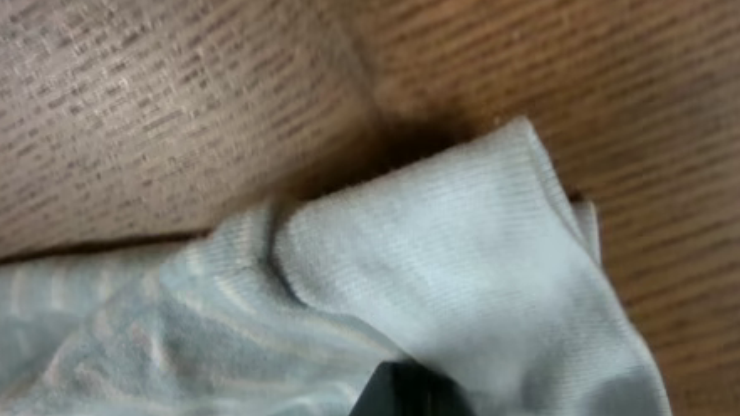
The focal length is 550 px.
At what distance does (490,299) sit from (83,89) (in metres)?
0.074

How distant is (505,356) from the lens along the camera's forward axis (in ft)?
0.287

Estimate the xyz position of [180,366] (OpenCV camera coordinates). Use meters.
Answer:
(-0.035, 0.030, 0.107)

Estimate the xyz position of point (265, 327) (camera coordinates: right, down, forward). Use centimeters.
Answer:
(-1.8, 2.1, 9.9)

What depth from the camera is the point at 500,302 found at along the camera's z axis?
0.269ft

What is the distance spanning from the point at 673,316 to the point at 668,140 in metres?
0.032

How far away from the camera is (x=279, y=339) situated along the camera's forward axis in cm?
9.9

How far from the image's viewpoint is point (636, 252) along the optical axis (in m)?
0.084

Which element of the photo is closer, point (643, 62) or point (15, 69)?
point (643, 62)

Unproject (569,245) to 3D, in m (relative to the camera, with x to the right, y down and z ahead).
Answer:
(0.029, 0.005, 0.076)

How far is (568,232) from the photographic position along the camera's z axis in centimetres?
7.5

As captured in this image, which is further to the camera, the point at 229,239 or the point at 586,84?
the point at 229,239

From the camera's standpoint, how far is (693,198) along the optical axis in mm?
78

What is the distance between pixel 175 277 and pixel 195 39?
0.139 ft

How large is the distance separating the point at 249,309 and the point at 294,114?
0.115 feet

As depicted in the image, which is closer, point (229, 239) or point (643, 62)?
point (643, 62)

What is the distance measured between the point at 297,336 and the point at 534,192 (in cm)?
5.0

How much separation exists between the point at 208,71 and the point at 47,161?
38 millimetres

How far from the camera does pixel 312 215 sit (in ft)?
0.282

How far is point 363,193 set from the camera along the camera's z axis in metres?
0.082

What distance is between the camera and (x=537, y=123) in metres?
0.078
